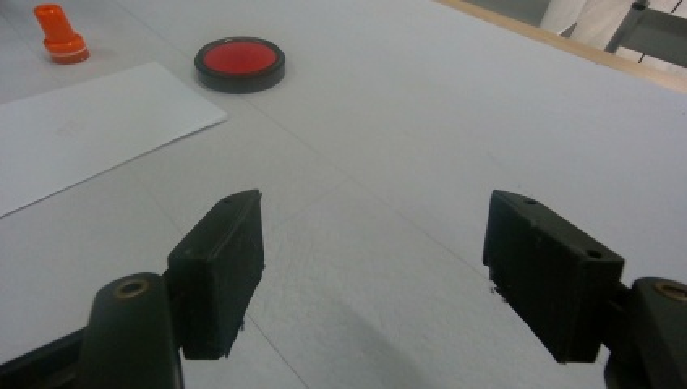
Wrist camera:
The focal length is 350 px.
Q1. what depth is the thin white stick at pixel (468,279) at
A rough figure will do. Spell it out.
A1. thin white stick not found

